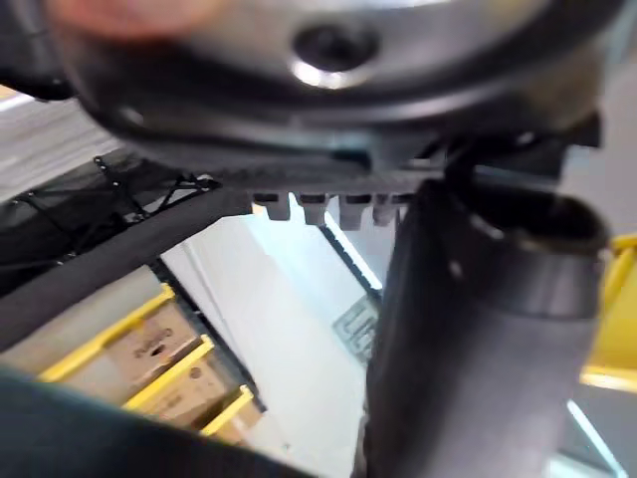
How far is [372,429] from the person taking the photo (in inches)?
2.76

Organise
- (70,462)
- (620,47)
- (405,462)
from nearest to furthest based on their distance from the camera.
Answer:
(620,47) → (405,462) → (70,462)

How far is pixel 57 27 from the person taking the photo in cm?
4.1

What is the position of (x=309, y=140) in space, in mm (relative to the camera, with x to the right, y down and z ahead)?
(-4, -20, 52)

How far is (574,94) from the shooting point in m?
0.046

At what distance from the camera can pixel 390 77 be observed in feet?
0.145

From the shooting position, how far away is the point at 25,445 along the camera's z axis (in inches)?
3.79

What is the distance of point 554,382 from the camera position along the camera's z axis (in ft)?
0.152

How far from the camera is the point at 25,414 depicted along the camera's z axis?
0.321 feet

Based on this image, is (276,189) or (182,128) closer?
(182,128)

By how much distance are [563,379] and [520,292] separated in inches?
0.64

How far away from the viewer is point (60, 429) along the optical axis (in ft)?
0.336

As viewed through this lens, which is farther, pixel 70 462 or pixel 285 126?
pixel 70 462

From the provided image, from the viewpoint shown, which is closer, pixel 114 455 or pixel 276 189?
pixel 276 189

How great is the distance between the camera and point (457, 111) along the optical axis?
0.046 m

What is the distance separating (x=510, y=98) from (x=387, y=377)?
2.14 inches

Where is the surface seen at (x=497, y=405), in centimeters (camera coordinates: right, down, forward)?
(2.7, 2.5, 4.9)

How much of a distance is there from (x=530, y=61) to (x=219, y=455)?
165mm

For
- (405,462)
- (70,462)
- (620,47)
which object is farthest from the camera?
(70,462)

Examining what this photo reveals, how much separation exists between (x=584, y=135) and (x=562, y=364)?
1.47 inches

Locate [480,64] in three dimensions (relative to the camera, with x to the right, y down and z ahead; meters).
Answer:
(0.021, -0.027, 0.043)
